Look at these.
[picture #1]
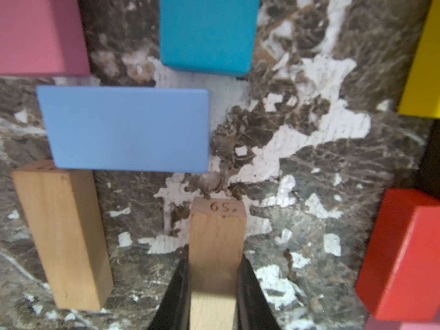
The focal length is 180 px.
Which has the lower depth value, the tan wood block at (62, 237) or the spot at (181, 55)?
spot at (181, 55)

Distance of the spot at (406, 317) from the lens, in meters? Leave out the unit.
0.093

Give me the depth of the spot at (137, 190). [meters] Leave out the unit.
0.090

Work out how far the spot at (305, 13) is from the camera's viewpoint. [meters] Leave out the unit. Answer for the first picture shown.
0.067

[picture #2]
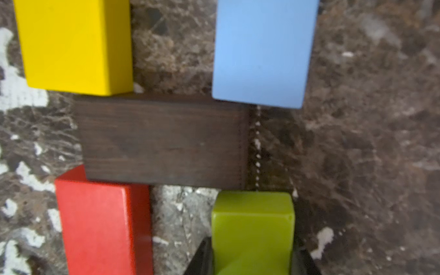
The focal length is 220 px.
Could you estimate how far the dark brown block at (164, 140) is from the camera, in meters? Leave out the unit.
0.078

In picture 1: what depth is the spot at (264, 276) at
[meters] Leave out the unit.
0.106

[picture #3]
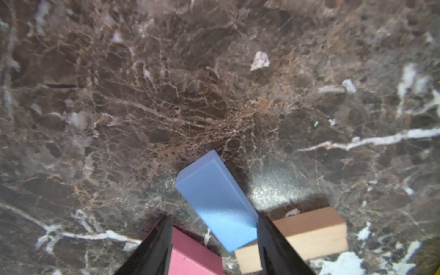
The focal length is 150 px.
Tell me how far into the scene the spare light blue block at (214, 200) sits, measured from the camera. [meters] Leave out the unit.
0.091

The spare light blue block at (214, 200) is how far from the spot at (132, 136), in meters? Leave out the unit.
0.063

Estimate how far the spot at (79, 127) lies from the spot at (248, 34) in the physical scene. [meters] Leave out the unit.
0.111

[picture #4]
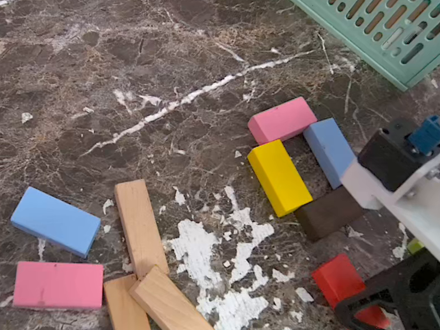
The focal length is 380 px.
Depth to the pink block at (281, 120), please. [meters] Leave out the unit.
0.372

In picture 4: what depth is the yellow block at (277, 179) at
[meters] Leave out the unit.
0.339

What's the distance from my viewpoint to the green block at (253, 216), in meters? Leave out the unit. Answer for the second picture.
0.078

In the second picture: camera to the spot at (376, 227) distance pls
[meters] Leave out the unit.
0.085

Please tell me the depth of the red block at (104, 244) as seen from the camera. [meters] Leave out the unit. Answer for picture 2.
0.096

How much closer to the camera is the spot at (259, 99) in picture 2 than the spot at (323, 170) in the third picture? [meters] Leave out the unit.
0.036

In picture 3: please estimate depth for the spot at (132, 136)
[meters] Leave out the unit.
0.096

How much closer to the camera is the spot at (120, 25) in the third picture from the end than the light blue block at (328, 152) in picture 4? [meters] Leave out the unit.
0.290

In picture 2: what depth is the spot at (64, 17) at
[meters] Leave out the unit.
0.074

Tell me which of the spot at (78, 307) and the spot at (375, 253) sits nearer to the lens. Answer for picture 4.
spot at (78, 307)

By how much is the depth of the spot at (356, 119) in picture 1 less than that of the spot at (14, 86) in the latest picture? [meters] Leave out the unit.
0.234

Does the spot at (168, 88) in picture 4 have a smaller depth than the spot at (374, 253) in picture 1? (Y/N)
N.

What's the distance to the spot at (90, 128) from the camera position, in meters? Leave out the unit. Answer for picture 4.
0.319

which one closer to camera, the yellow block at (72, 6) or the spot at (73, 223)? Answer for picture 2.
yellow block at (72, 6)

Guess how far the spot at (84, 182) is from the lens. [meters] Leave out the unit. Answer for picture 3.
0.106

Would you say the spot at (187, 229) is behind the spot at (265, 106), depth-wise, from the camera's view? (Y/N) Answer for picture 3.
Y.

